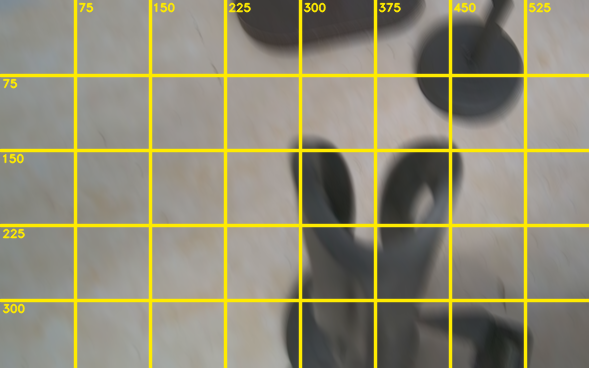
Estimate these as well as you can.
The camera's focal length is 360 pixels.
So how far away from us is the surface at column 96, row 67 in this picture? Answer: 16.9 inches.
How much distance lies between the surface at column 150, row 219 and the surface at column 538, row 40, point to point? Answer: roughly 17.7 inches
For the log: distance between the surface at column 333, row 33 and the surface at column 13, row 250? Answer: I'd say 14.1 inches.
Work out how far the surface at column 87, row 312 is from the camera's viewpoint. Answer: Depth: 14.1 inches.
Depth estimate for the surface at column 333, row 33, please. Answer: It's about 15.0 inches away.
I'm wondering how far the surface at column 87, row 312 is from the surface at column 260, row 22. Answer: Estimated: 12.0 inches.
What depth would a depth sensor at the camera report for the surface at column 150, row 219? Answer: Its depth is about 14.6 inches.
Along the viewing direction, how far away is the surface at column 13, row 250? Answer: Its depth is about 15.1 inches.
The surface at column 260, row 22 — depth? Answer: 15.5 inches or so.
